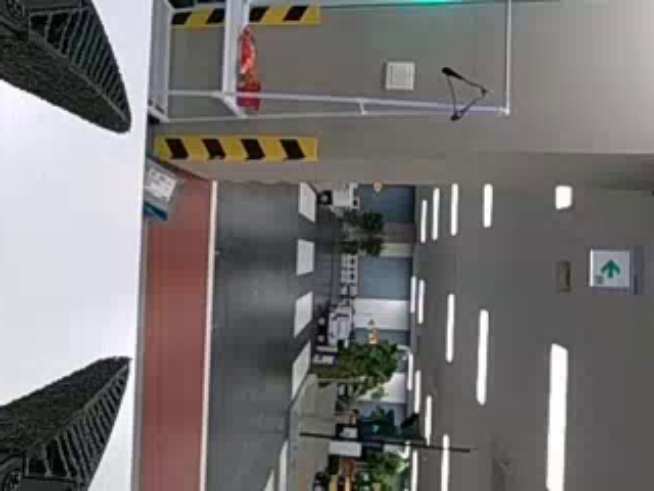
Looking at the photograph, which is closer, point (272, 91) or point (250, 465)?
point (272, 91)

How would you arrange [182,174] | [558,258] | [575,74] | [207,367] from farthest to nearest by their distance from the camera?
[558,258]
[207,367]
[182,174]
[575,74]

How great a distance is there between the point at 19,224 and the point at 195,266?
264.0 cm

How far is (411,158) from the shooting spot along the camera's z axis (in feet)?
6.731

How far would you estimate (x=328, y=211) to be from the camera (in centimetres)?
1042.1

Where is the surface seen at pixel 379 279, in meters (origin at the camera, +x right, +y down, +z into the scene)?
(1.390, 0.913, 12.082)

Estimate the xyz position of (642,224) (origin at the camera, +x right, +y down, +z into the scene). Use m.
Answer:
(1.908, -0.130, 2.746)

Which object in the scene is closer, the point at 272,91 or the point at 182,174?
the point at 272,91

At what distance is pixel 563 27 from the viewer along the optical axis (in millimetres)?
1918

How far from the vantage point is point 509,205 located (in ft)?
17.550

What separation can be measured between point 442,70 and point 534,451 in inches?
154.71

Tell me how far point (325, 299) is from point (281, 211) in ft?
18.619

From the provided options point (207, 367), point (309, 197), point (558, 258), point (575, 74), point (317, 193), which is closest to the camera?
point (575, 74)

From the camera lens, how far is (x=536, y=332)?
4.361 meters

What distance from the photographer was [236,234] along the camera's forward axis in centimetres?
366.0

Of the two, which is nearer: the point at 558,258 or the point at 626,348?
the point at 626,348

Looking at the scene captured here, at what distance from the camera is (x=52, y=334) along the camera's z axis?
13.31 inches

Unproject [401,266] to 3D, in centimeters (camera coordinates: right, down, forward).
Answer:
(198.9, 57.8, 1204.7)

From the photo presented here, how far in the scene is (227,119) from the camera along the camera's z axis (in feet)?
6.577

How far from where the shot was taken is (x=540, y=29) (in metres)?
1.926

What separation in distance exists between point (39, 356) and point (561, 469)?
4.341 meters

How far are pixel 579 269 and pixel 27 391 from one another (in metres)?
3.884

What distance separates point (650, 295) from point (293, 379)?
4.971m
